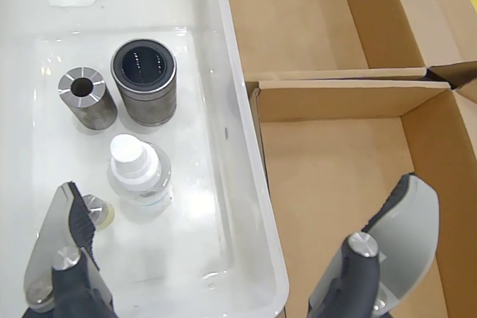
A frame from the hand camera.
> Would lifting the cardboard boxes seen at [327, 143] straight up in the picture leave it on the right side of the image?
Yes.
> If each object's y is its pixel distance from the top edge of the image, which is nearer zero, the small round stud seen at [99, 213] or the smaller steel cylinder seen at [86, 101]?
The smaller steel cylinder.
